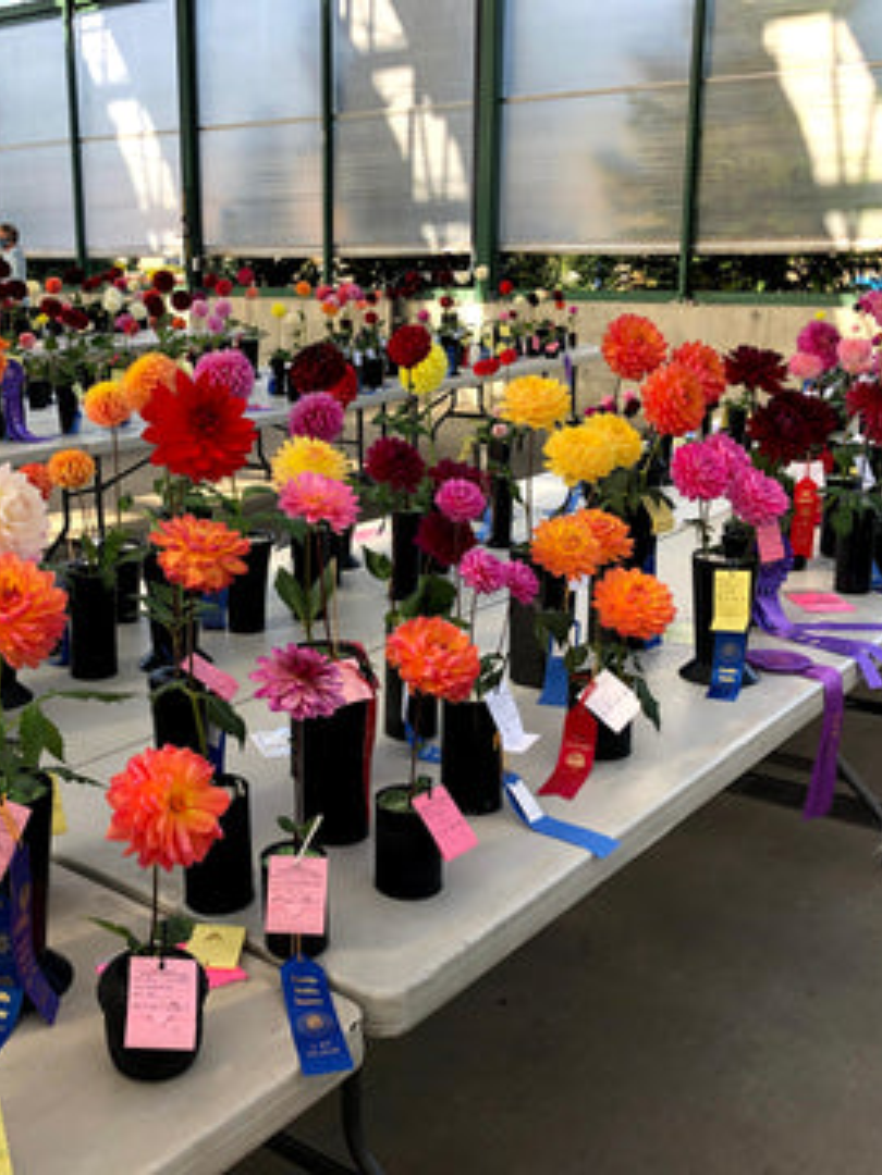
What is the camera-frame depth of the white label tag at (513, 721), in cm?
145.5
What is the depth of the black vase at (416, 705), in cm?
169.7
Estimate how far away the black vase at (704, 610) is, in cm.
191.4
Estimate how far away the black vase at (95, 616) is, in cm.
193.5
